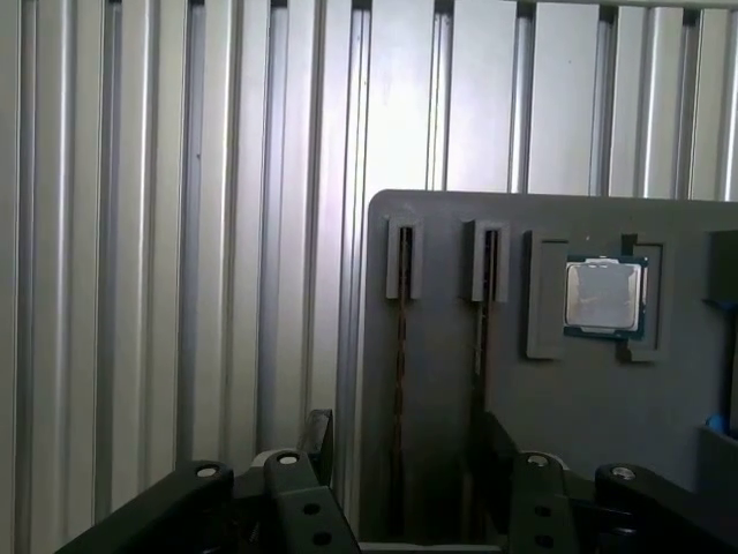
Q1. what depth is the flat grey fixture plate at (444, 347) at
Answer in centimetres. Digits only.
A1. 21.3

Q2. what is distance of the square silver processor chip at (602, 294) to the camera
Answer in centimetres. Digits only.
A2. 20.3

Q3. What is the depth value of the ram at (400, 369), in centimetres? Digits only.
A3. 21.3

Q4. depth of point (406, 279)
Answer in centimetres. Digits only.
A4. 20.3

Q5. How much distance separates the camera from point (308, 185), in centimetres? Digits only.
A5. 21.7

